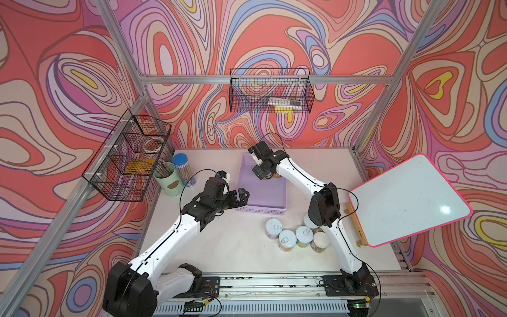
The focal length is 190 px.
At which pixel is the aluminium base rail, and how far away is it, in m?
(274, 295), 0.744 m
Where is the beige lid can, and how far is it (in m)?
(321, 240), 0.798 m
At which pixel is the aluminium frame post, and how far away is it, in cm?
(431, 16), 71.4 cm
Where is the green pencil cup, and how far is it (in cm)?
(165, 174), 93.4 cm
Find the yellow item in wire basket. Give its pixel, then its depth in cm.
(135, 166), 72.8 cm
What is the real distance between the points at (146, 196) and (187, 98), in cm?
54.8
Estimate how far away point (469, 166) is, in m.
0.612
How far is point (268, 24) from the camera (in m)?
0.772
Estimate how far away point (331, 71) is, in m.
0.910
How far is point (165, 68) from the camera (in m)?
0.886
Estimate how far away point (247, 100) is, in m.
1.017
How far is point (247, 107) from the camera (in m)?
1.041
